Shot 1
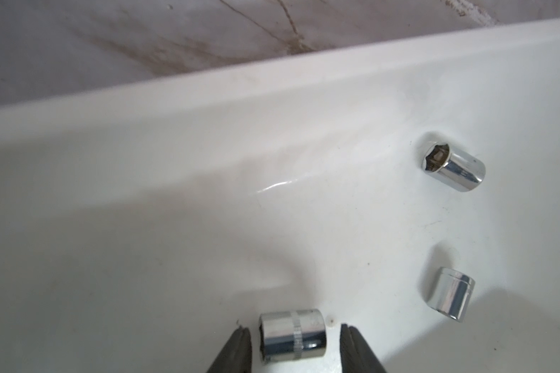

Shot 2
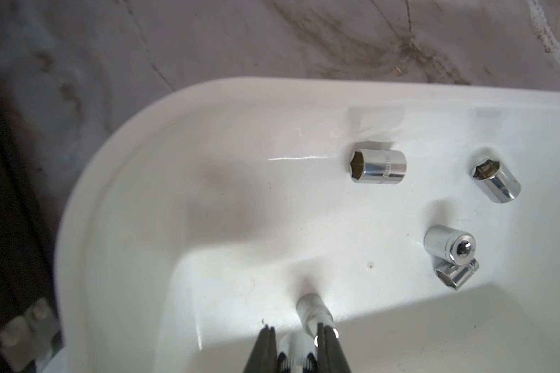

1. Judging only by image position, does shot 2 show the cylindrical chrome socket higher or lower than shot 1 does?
higher
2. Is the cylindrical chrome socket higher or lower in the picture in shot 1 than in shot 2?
lower
